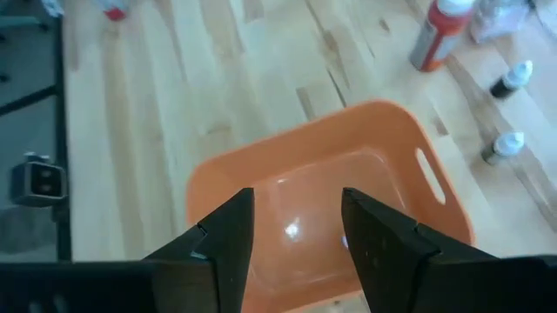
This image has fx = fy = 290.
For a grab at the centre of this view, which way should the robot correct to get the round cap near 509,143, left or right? Right
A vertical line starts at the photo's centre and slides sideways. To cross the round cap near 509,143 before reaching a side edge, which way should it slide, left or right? Right
